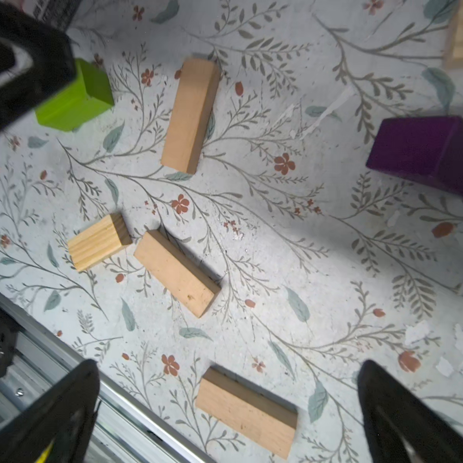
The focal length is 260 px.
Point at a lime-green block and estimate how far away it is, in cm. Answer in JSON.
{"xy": [84, 98], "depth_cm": 20.9}
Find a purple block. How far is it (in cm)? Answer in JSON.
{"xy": [433, 151], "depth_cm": 13.1}
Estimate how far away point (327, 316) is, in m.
0.181
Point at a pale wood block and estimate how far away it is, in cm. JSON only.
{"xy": [248, 412], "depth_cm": 19.2}
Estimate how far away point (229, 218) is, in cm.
20.1
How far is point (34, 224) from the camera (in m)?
0.280
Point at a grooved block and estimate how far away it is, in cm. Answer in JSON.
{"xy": [104, 238], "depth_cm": 22.8}
